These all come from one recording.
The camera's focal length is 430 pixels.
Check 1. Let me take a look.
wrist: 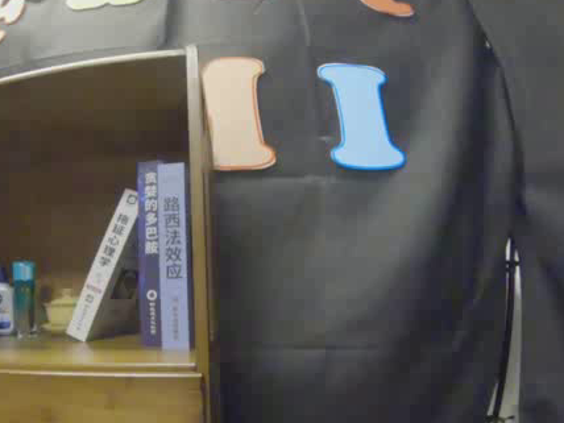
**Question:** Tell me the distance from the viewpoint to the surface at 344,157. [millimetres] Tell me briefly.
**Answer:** About 893 millimeters from the camera.

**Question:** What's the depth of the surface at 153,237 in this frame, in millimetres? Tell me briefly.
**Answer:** 534 millimeters.

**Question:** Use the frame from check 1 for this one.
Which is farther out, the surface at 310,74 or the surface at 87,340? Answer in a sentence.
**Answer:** My answer is the surface at 310,74.

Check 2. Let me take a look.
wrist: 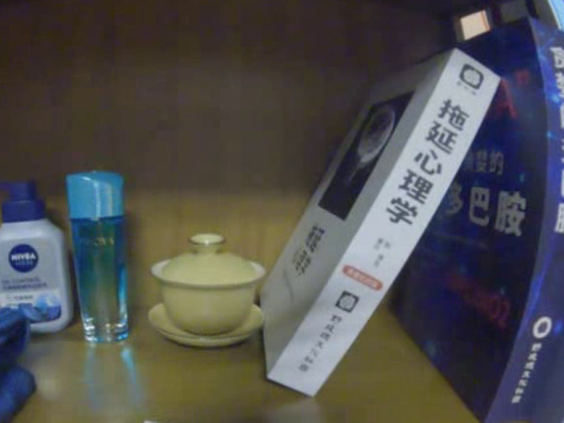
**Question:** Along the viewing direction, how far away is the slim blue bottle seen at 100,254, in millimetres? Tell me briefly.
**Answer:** Roughly 280 millimeters.

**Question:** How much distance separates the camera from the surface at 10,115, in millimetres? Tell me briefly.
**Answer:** About 329 millimeters.

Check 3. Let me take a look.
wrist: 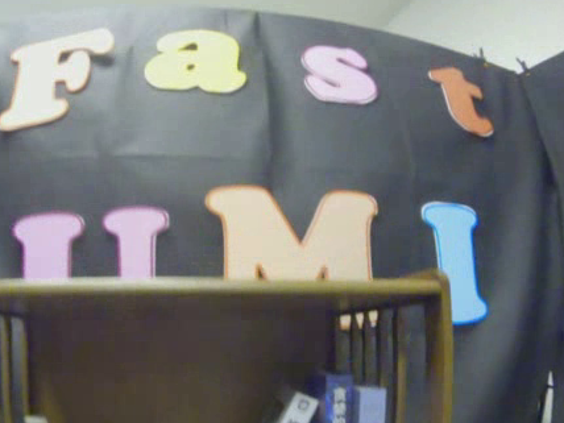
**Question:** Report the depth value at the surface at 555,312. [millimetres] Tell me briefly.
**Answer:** 968 millimeters from the camera.

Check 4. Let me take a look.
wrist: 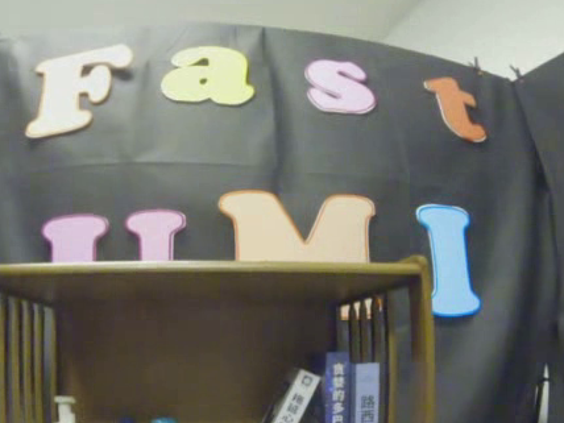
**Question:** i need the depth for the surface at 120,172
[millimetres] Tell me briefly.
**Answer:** 889 millimeters from the camera.

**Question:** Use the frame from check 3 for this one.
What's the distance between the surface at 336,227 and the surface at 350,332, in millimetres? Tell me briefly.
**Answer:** Straight line: 274 millimeters.

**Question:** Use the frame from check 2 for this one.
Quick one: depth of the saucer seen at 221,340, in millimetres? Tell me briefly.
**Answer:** 284 millimeters or so.

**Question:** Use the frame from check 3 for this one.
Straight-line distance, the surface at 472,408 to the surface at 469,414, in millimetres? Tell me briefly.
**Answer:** Around 15 millimeters.

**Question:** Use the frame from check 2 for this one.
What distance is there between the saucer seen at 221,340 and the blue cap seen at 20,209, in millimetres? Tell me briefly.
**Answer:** Roughly 188 millimeters.

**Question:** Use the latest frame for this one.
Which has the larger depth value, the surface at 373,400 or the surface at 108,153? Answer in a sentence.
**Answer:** The more distant is the surface at 108,153.

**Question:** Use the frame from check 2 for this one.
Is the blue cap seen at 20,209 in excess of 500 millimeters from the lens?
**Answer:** No.

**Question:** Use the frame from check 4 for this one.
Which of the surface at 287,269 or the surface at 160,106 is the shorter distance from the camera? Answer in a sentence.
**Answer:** I'd say the surface at 287,269.

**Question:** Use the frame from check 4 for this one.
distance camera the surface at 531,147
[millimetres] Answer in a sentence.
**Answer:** The depth is 1242 millimeters.

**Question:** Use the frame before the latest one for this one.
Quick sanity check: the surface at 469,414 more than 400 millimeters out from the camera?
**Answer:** Yes.

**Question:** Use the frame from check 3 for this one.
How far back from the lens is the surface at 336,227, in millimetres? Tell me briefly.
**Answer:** Roughly 852 millimeters.

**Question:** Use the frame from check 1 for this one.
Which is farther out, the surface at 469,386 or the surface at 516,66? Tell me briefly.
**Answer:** Probably the surface at 516,66.

